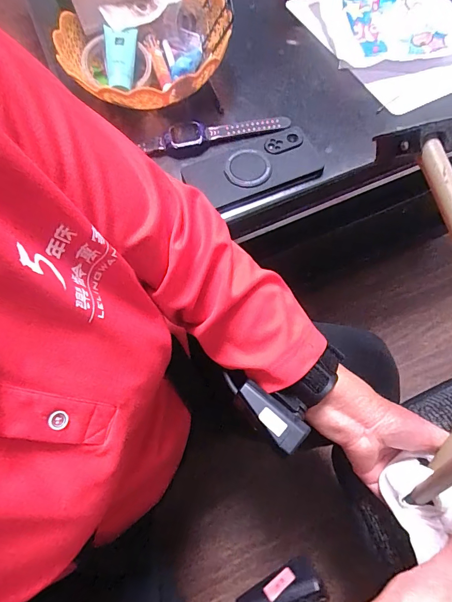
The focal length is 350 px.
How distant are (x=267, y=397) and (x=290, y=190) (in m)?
0.26

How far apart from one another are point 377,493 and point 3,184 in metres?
0.39

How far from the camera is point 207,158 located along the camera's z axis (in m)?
0.45

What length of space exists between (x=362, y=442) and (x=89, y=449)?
22.8 centimetres

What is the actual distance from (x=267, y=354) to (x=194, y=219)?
0.412ft

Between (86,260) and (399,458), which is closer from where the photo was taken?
(86,260)

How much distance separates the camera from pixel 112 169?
23.1cm

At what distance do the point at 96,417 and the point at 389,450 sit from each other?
276 mm

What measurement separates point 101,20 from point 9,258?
462 mm

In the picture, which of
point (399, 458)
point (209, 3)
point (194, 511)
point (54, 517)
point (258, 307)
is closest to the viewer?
point (54, 517)

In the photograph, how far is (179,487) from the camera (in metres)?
0.72

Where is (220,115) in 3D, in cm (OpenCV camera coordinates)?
(-0.7, -25.0, 48.9)

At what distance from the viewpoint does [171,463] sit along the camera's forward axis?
0.37 m

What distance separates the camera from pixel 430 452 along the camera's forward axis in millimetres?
321

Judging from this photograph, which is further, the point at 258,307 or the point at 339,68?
the point at 339,68

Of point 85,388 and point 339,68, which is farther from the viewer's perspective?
point 339,68

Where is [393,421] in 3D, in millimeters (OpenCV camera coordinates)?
(149, 107, 309)

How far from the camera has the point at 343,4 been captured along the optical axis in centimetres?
55.9

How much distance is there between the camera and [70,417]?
22.1 centimetres

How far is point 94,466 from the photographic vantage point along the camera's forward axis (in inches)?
9.17

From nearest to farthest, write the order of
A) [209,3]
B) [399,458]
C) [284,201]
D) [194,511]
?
[399,458] < [284,201] < [209,3] < [194,511]

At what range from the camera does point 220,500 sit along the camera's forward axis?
0.70 metres

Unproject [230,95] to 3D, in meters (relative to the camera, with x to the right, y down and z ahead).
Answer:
(0.006, -0.289, 0.512)
